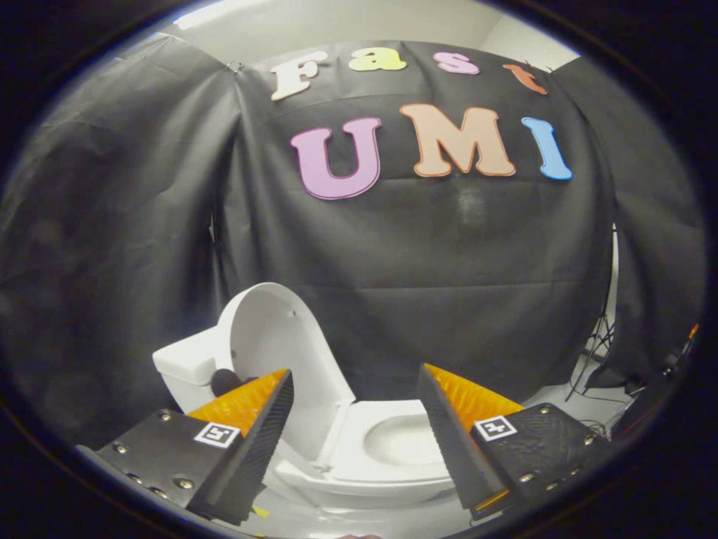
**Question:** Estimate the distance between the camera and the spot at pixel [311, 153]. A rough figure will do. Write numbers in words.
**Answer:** Seventy-eight centimetres

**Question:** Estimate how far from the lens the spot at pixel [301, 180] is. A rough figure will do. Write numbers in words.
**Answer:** Eighty centimetres

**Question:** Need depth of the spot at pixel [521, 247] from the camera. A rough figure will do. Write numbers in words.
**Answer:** Sixty-seven centimetres

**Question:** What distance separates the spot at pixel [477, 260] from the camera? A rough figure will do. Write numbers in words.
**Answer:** Seventy centimetres

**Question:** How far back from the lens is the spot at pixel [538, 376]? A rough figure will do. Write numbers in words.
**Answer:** Sixty-seven centimetres

